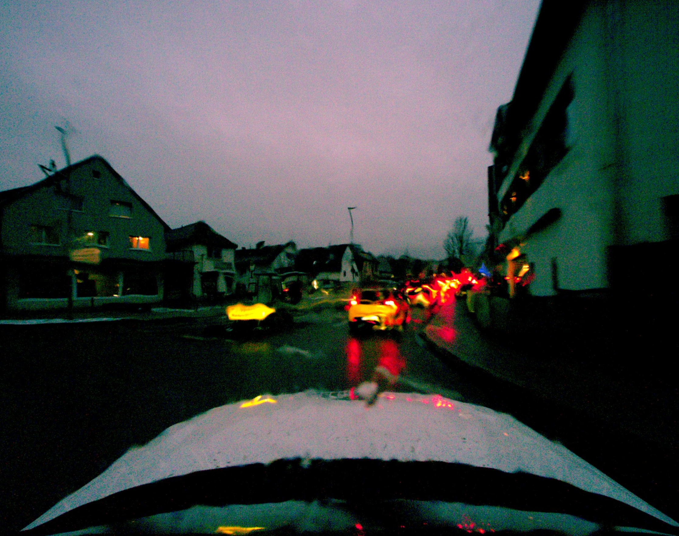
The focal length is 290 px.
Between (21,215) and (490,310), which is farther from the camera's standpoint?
(21,215)

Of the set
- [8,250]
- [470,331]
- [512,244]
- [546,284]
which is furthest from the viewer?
[8,250]

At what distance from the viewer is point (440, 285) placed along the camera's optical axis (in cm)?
4746

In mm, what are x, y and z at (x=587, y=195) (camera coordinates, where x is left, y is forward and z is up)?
(-5342, 6373, 1530)

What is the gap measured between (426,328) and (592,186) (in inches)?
228

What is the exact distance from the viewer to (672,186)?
5474 millimetres

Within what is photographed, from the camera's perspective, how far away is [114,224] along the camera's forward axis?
1005 inches

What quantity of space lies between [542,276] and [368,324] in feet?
20.5

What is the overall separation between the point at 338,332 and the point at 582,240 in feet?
22.2

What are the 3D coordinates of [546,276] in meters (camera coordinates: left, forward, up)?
(-6.78, 9.63, -0.28)

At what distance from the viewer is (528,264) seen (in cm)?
1196

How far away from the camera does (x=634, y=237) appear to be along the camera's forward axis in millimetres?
5650

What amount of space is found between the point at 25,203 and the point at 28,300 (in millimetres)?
6855

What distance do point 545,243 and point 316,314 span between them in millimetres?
9963

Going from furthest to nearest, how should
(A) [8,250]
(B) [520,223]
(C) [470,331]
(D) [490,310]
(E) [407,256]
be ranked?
1. (E) [407,256]
2. (A) [8,250]
3. (B) [520,223]
4. (C) [470,331]
5. (D) [490,310]

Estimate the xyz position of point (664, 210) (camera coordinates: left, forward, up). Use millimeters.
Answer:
(-6085, 5531, 1042)

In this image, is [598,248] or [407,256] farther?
[407,256]

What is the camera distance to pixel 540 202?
9976mm

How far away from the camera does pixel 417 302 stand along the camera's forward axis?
2086 centimetres

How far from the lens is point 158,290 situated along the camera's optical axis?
27.9 meters

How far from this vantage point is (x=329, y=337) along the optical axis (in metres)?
8.45

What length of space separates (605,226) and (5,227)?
3191 centimetres

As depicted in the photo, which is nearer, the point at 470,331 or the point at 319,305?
the point at 470,331
